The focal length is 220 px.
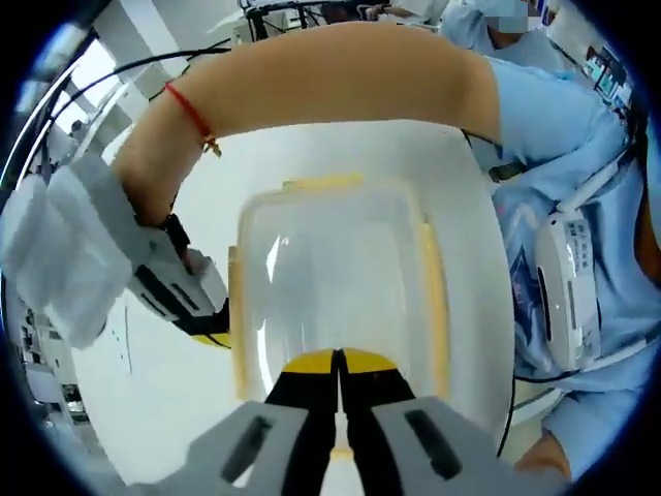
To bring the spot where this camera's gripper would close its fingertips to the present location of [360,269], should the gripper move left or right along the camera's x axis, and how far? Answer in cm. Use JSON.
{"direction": "right", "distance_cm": 2.6}

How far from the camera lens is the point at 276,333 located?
19.1 centimetres

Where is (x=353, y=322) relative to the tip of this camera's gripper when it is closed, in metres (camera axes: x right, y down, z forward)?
(0.019, 0.019, 0.067)

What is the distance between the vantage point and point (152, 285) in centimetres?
9.8

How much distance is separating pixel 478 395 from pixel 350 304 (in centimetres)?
18.2

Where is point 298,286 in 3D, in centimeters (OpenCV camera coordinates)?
(-3.4, 3.7, 20.0)

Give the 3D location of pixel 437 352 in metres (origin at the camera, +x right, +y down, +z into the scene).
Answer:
(0.098, 0.102, 0.175)

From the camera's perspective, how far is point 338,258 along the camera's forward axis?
0.204m

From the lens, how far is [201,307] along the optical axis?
0.119 m

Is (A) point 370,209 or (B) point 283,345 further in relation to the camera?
(A) point 370,209

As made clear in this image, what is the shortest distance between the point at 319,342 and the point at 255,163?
9.21 inches

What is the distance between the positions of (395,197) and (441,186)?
0.066 m

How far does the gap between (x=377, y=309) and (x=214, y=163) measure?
30.2cm

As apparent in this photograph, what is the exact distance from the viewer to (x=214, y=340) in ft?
0.492

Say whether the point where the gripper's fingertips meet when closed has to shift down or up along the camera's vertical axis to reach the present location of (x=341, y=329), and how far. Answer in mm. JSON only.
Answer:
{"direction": "down", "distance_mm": 25}

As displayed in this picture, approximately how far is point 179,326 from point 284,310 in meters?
0.099

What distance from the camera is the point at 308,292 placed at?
0.198m

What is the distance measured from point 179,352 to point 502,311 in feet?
1.284

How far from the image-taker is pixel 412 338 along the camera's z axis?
0.601 feet

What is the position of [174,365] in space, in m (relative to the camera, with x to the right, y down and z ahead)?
(-0.217, 0.159, 0.199)

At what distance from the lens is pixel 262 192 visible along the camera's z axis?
249 mm

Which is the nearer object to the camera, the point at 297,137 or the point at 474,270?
the point at 474,270

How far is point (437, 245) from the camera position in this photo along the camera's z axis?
20.0 centimetres

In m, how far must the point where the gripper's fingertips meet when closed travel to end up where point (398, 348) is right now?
0.094
